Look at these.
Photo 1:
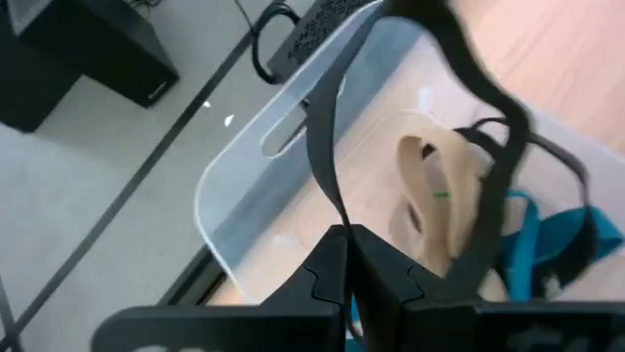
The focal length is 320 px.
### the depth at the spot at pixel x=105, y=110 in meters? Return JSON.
{"estimate_m": 1.7}

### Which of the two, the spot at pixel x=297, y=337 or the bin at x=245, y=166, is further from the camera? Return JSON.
{"estimate": "bin at x=245, y=166"}

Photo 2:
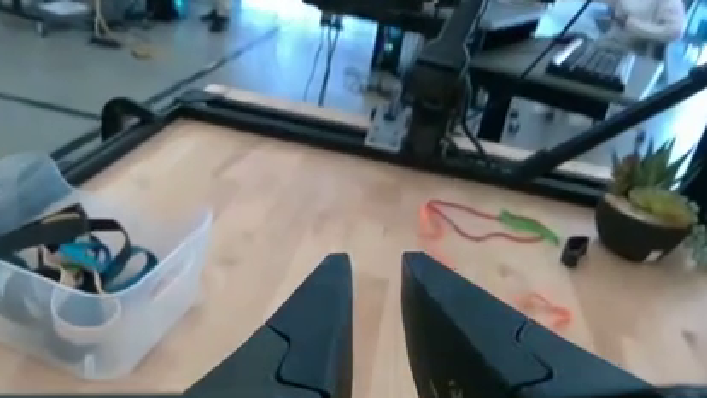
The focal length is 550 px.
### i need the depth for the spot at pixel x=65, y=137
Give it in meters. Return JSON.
{"estimate_m": 2.5}

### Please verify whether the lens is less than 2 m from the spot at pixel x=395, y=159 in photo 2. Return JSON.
{"estimate": true}

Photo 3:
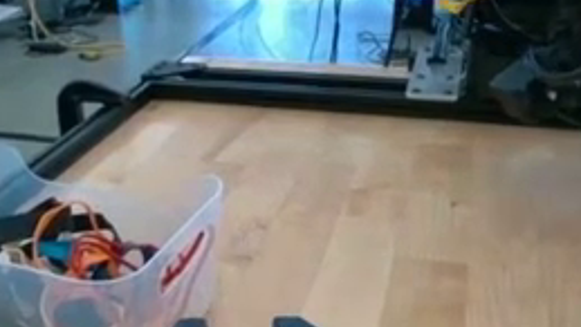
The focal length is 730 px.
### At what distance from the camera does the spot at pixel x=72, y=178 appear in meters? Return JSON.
{"estimate_m": 0.6}

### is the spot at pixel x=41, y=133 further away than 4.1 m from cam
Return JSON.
{"estimate": false}

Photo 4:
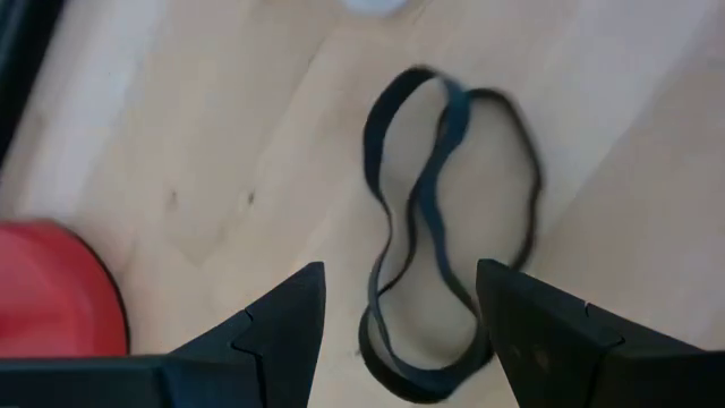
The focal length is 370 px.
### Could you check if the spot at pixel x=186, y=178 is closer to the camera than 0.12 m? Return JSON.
{"estimate": false}

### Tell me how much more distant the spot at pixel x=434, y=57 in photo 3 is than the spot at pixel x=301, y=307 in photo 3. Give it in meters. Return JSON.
{"estimate_m": 0.4}

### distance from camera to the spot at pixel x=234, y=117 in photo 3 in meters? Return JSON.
{"estimate_m": 0.8}

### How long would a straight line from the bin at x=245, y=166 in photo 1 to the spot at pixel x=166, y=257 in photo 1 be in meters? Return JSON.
{"estimate_m": 1.3}

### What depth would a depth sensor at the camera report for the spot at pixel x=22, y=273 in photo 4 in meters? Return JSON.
{"estimate_m": 0.2}

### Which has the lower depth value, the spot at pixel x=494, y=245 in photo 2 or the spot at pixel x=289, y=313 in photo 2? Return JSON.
{"estimate": "spot at pixel x=289, y=313 in photo 2"}

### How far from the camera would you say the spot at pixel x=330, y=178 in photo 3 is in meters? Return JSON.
{"estimate_m": 0.6}

